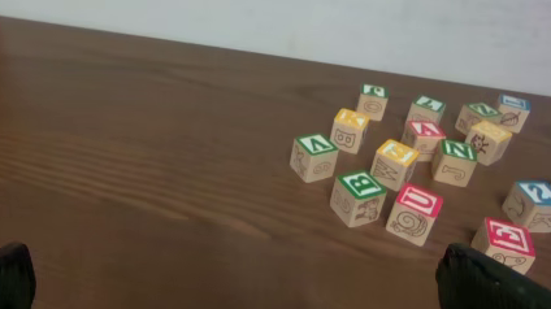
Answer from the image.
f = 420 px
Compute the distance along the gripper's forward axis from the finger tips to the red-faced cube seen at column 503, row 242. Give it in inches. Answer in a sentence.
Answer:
Projected onto the approach axis, the distance from the fingertips to the red-faced cube seen at column 503, row 242 comes to 6.0 in.
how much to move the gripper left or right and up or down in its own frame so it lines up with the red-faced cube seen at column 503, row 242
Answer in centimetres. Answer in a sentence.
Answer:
To center the red-faced cube seen at column 503, row 242 on the tool axis, the gripper moves 18.9 cm to the right and 13.3 cm down.
